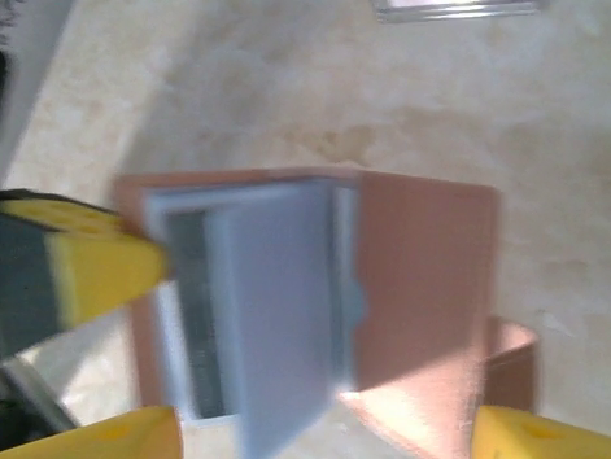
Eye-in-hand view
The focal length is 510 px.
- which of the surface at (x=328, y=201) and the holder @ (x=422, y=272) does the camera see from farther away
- The surface at (x=328, y=201).
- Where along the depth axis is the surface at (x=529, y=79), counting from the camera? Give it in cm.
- About 26.0 cm.
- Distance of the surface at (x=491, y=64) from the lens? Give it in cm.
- Looks like 27.6 cm.
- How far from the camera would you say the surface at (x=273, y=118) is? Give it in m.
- I'd estimate 0.375 m.
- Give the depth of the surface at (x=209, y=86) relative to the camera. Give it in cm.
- 43.4 cm or so.
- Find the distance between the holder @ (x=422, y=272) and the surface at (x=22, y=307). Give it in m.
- Around 0.141 m.
